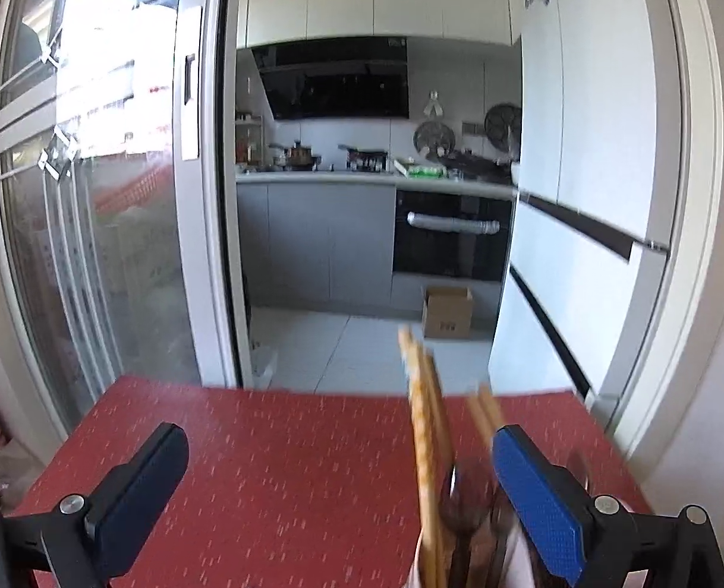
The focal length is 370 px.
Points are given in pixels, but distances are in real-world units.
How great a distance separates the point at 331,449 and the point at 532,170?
104.5 cm

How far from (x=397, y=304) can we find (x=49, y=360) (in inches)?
64.40

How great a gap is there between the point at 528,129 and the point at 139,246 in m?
1.191

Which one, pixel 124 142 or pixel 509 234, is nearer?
pixel 124 142

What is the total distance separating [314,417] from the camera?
458 mm

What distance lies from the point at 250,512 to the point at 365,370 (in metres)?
1.262

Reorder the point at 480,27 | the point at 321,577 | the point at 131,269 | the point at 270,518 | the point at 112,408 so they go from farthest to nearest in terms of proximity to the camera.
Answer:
the point at 480,27 → the point at 131,269 → the point at 112,408 → the point at 270,518 → the point at 321,577

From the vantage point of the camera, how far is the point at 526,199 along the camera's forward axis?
1.129 m

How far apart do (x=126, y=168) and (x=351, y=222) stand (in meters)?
1.433

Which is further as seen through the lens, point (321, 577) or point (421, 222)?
point (421, 222)

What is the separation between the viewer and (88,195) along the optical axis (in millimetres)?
484

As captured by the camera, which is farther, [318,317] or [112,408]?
[318,317]

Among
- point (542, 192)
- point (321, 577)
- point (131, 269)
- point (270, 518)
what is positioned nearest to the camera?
point (321, 577)

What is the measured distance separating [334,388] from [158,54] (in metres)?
1.289

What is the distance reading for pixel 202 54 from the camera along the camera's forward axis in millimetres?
364

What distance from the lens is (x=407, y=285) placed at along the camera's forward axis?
1924 millimetres

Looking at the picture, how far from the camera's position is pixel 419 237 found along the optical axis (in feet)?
5.981

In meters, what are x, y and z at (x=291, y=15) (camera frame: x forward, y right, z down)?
(1.569, -0.356, -1.551)

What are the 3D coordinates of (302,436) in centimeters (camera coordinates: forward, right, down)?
(42.3, -7.2, 17.5)

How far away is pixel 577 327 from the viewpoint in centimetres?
66.8

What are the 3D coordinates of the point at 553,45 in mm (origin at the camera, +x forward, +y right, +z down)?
(723, 525, -681)

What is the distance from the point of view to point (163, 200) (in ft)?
1.558

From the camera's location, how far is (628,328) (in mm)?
480
